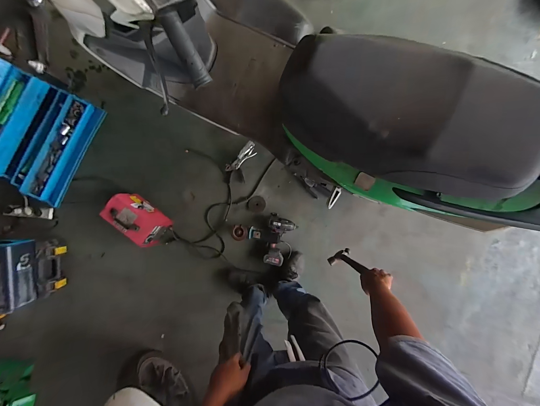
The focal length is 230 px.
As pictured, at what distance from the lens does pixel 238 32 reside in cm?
93.9

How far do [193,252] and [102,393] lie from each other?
45.52 inches

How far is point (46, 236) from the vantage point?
3.975ft

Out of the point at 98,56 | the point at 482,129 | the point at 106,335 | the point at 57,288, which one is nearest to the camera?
the point at 482,129

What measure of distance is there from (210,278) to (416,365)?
1.152 metres

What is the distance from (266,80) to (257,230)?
0.725 metres

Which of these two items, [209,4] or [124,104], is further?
[124,104]

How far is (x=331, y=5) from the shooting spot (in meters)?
1.311

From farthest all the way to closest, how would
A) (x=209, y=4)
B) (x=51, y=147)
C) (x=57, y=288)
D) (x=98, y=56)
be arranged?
(x=57, y=288), (x=51, y=147), (x=209, y=4), (x=98, y=56)

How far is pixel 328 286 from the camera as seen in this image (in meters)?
1.285

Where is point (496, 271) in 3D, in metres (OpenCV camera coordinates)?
(1.373, 0.417, 1.385)

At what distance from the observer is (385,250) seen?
147.8 centimetres

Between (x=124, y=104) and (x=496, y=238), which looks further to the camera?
(x=496, y=238)

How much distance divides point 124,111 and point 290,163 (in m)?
0.942

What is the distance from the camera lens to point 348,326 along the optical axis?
1.236 m

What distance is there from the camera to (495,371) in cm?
135.6

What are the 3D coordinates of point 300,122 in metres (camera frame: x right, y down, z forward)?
(0.090, -0.236, 0.670)

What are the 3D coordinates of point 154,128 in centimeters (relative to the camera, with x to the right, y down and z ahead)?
(-64.3, -41.0, 126.6)

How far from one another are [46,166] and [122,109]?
449 mm

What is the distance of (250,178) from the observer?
1.300 m

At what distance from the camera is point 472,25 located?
133.5cm

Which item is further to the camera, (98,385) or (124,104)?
(98,385)

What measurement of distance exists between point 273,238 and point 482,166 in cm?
92.6
